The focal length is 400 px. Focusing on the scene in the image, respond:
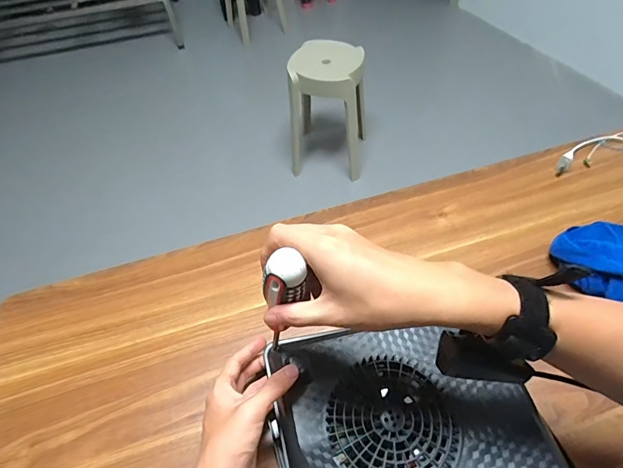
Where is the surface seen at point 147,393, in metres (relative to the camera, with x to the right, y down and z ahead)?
(-0.197, 0.191, 0.484)

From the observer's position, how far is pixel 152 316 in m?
0.542

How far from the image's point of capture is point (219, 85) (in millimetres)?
2579

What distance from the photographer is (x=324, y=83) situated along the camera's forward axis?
4.560 feet

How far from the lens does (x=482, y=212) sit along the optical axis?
0.614m

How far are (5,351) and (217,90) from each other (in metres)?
2.336

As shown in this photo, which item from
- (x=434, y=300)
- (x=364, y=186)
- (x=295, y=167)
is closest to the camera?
(x=434, y=300)

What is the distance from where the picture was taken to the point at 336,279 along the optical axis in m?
0.291

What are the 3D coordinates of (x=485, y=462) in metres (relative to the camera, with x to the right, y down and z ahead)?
(0.156, 0.204, 0.362)

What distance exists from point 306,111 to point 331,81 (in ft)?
1.278

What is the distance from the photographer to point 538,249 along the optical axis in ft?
1.845

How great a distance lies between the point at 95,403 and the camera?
18.72 inches

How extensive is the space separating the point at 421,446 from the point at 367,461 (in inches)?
2.08

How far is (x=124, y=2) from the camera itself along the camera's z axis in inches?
94.57

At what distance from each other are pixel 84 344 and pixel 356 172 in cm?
127.1

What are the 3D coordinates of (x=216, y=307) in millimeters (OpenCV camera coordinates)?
(-128, 98, 543)

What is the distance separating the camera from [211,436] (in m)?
0.346

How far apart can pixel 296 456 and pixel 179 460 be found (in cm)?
14.3

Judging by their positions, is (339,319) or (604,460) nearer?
(339,319)

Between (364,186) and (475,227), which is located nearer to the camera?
(475,227)

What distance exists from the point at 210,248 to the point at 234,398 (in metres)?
0.267

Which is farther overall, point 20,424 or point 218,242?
point 218,242

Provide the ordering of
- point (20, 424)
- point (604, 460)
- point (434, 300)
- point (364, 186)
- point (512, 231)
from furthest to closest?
point (364, 186) > point (512, 231) > point (20, 424) > point (604, 460) > point (434, 300)
